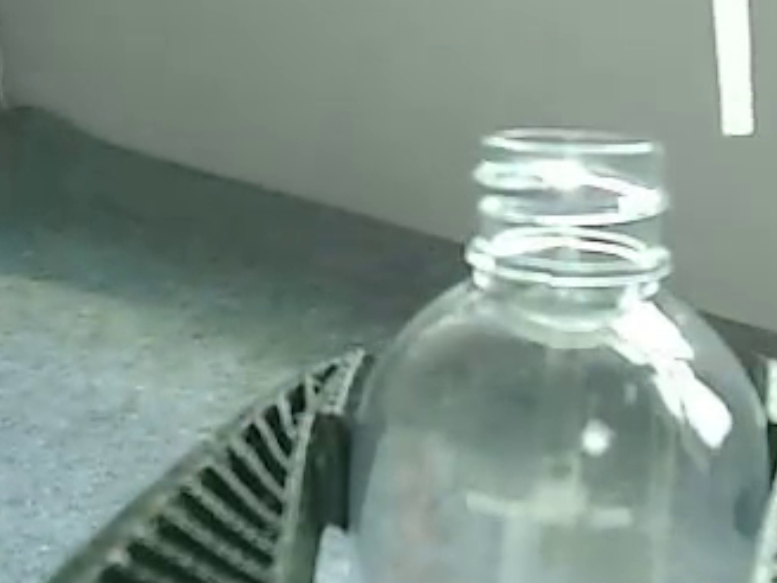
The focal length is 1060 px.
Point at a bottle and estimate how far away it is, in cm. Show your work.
Location: (557, 432)
Endpoints: (354, 436), (764, 442)
Size in the image = sqrt((764 - 354)^2 + (442 - 436)^2) = 410 px
Actual size: about 4.3 cm
Distance = focal length * actual size / size in the image = 1060 * 4.3 / 410 = 11.1 cm
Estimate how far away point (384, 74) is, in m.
0.584
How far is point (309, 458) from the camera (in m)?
0.109
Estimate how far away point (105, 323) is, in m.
0.481
